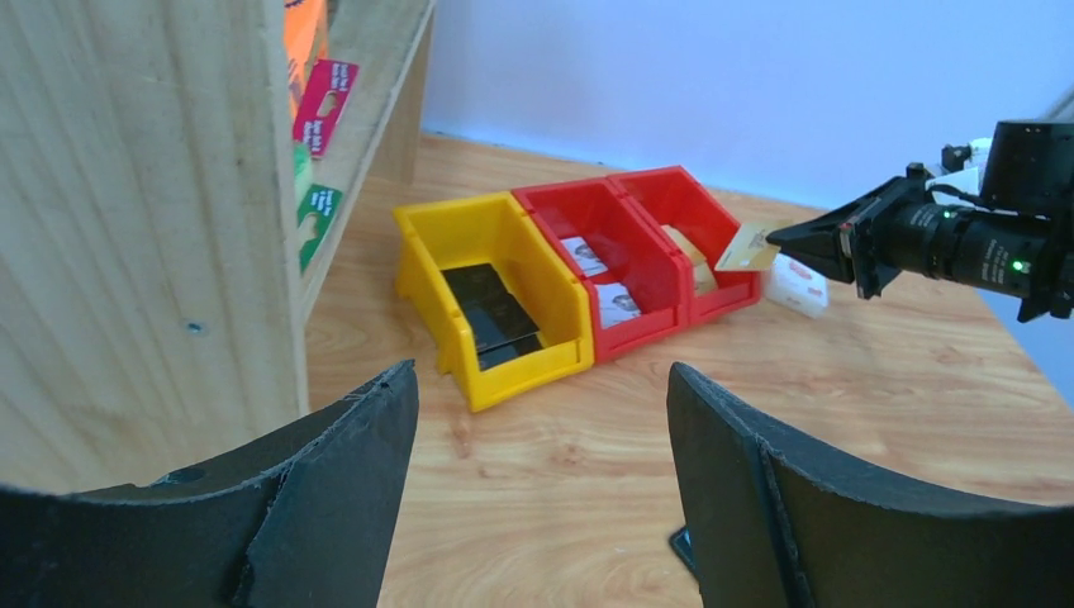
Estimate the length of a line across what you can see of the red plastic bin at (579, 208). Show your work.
Real size ≈ 18.3 cm
Edges: (575, 181), (654, 340)
Size in pixels = √((654 − 575)² + (340 − 181)²) = 178 px
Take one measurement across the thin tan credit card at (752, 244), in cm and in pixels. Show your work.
Real size ≈ 4.7 cm
Edges: (752, 222), (752, 270)
Size in pixels = 270 − 222 = 48 px
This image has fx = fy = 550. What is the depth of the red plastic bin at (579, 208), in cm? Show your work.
Depth = focal length × real size ÷ size in pixels = 550 × 18.3 ÷ 178 = 56.5 cm
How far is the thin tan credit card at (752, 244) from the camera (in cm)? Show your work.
Depth = focal length × real size ÷ size in pixels = 550 × 4.7 ÷ 48 = 53.9 cm
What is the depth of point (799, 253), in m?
0.496
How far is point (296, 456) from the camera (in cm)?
8.2
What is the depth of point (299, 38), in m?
0.266
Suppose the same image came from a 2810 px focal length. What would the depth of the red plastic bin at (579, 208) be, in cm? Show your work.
Depth = focal length × real size ÷ size in pixels = 2810 × 18.3 ÷ 178 = 288.9 cm
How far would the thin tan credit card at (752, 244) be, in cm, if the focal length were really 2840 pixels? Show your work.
Depth = focal length × real size ÷ size in pixels = 2840 × 4.7 ÷ 48 = 278.1 cm
